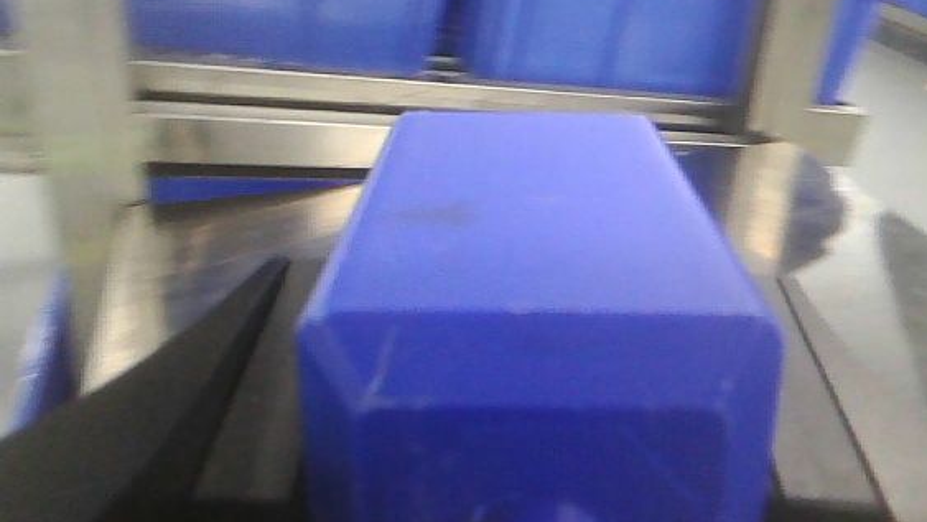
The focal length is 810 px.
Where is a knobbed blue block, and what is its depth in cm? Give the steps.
Location: (527, 349)
Edges: (298, 345), (781, 345)
Size in pixels = 781 − 298 = 483 px
Real size ≈ 4.3 cm
Distance = focal length × real size ÷ size in pixels = 810 × 4.3 ÷ 483 = 7.2 cm
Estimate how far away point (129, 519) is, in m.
0.065
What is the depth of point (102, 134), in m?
0.587
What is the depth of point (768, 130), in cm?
82.3
